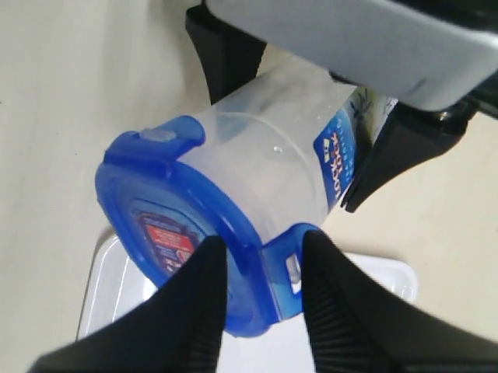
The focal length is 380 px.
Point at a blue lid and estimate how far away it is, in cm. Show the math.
Pixel: (161, 206)
Opposite edges: (112, 144), (298, 313)
Apparent size = sqrt((298 - 112)^2 + (313 - 144)^2) = 251 px
Actual size: about 7.8 cm
Depth = focal length * actual size / apparent size = 380 * 7.8 / 251 = 11.8 cm
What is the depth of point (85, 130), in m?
0.235
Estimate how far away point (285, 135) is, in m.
0.125
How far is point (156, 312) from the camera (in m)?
0.071
